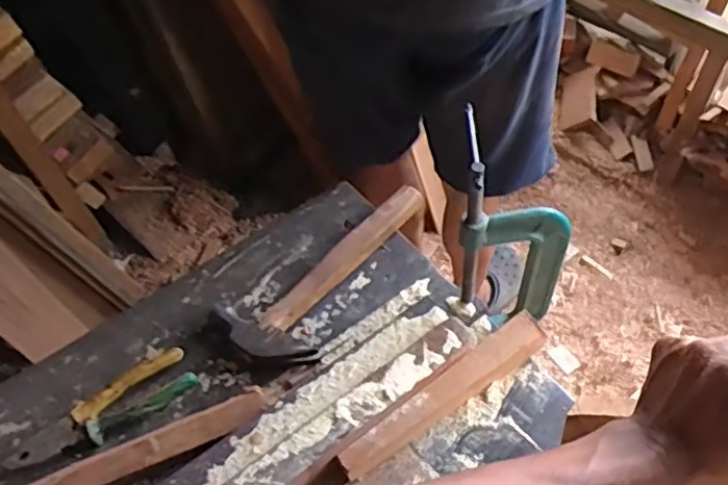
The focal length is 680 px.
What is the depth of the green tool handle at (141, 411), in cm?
72.4
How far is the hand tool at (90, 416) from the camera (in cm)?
72.2
